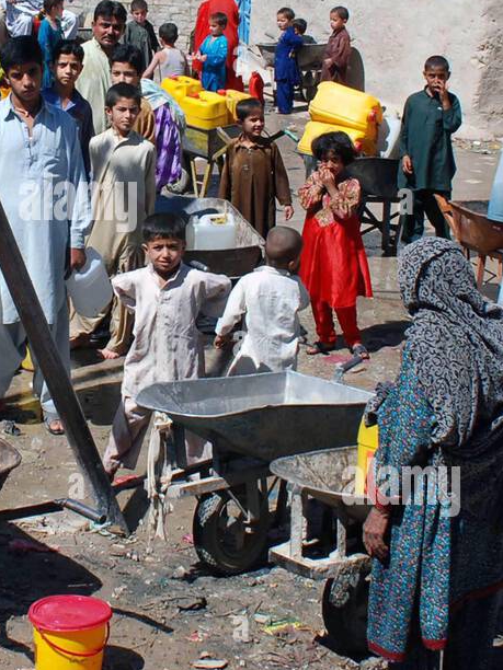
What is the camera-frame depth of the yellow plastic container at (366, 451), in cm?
537.9
